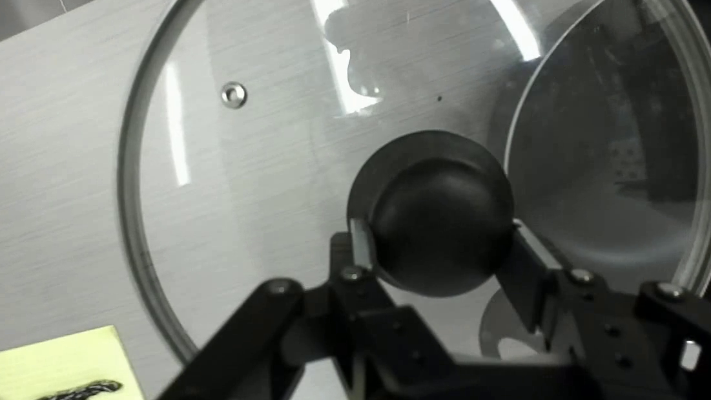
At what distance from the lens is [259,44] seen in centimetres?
40.9

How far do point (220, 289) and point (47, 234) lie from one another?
0.189m

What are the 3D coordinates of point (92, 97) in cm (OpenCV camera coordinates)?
(-24.6, -9.6, 43.9)

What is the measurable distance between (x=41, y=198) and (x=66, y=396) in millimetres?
235

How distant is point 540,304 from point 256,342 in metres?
0.083

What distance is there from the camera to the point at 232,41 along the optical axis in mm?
411

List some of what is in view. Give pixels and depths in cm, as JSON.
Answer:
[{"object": "black knob", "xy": [439, 217], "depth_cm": 15.2}]

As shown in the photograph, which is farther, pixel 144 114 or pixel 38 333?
pixel 38 333

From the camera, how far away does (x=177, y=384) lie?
0.289 feet

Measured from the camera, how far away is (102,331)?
1.670 feet

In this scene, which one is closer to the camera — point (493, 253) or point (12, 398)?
point (493, 253)

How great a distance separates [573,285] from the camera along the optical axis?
124 mm

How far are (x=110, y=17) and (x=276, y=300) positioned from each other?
0.410 m

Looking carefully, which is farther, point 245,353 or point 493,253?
point 493,253

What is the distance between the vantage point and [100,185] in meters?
0.462

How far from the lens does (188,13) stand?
0.195 m

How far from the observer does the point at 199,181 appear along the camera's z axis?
0.449 metres

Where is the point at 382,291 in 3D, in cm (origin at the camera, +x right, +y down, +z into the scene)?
(0.7, 2.3, 12.0)
